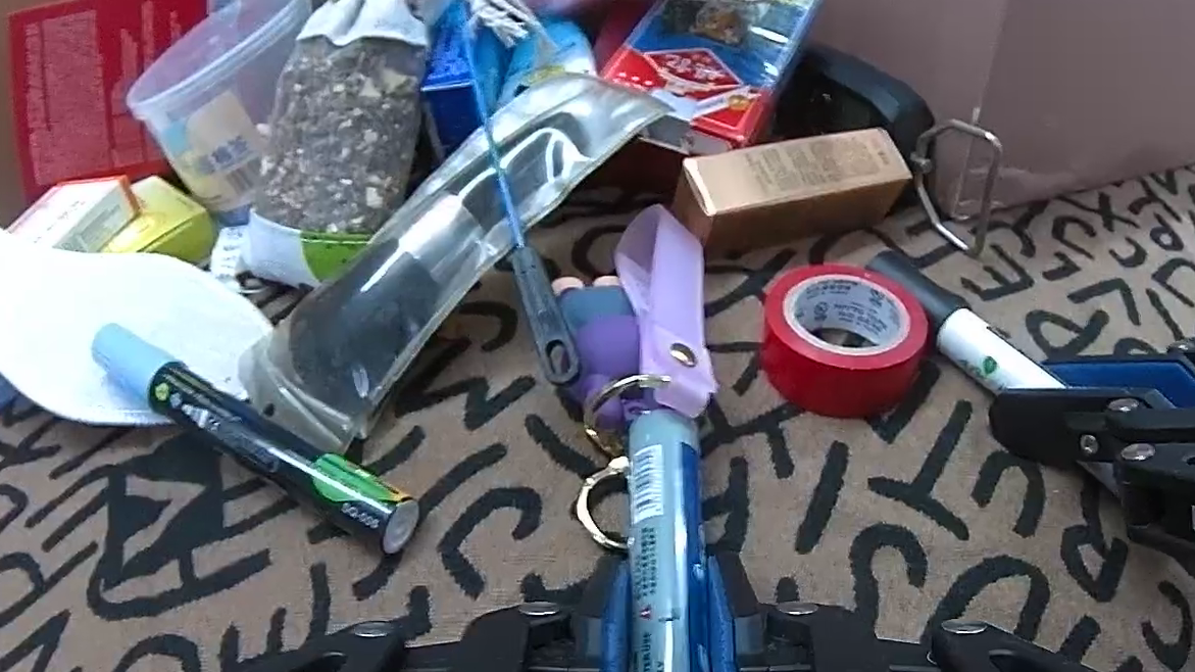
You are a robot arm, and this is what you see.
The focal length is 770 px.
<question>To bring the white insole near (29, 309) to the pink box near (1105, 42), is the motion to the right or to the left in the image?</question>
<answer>right</answer>
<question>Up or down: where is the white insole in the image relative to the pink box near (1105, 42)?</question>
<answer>down</answer>
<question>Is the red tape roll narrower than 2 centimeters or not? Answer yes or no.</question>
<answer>no</answer>
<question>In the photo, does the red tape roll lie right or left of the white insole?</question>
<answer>right</answer>
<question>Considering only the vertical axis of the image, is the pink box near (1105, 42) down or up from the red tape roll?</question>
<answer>up</answer>
